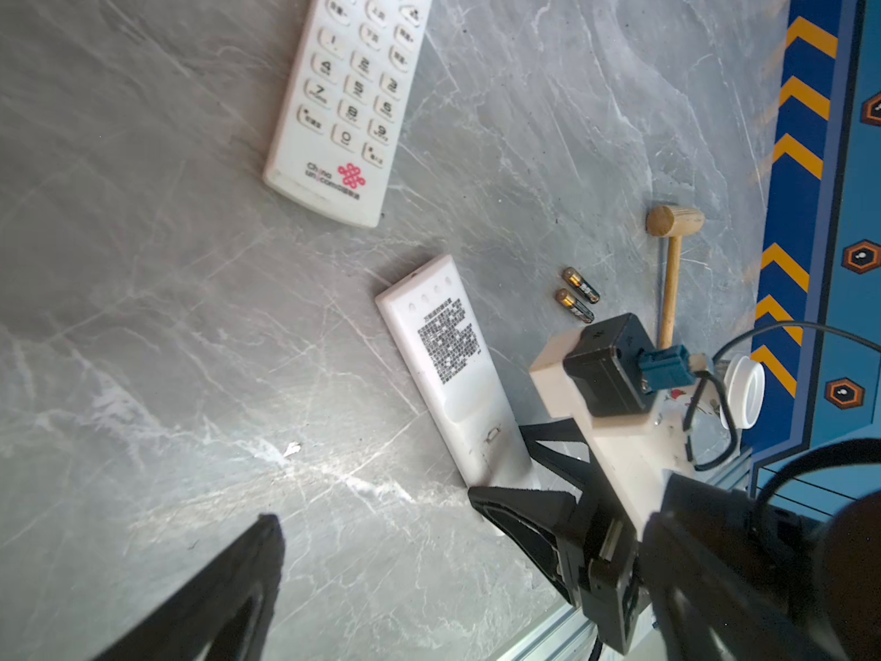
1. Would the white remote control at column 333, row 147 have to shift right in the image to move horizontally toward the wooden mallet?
yes
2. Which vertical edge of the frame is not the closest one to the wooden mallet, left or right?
left
